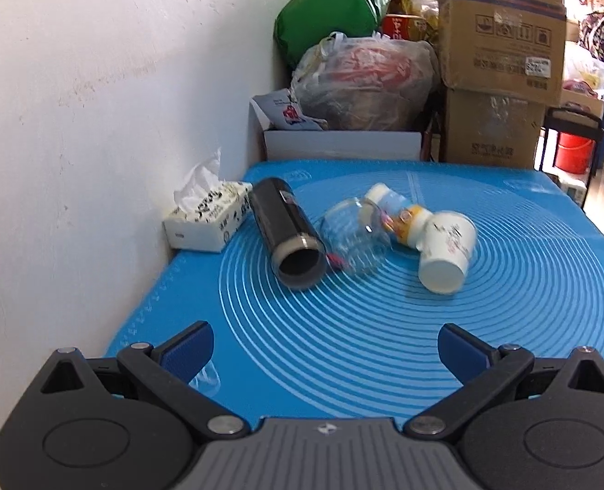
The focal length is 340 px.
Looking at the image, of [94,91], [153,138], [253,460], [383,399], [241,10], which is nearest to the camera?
[253,460]

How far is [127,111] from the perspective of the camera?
1.175 ft

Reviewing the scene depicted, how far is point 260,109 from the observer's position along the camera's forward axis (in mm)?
757

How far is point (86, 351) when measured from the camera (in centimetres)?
30.9

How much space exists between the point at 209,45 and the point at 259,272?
418 millimetres

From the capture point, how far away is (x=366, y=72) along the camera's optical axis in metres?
0.709

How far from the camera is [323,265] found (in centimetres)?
37.7

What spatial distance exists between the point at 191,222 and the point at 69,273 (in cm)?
18.7

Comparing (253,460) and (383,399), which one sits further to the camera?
(383,399)

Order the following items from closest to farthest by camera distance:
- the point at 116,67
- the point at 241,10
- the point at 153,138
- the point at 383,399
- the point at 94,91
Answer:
1. the point at 383,399
2. the point at 94,91
3. the point at 116,67
4. the point at 153,138
5. the point at 241,10

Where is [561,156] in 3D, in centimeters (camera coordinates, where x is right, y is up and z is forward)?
(174.3, 60.7, 177.8)

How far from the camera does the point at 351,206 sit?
0.387 meters

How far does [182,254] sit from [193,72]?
0.296 m

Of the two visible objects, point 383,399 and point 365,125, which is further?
point 365,125

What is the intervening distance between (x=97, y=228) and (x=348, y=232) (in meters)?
0.284

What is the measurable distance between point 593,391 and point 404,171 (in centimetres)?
64.9

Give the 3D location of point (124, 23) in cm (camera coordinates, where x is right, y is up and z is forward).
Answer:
(-22.3, 26.8, 31.1)

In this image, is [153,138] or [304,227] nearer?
[304,227]

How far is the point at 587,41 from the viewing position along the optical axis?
1.381 meters

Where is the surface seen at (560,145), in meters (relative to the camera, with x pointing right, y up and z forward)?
(1.726, 0.682, 1.756)

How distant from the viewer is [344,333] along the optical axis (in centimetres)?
32.3

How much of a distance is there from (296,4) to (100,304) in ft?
2.775

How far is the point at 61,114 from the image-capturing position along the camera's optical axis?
26.0 cm
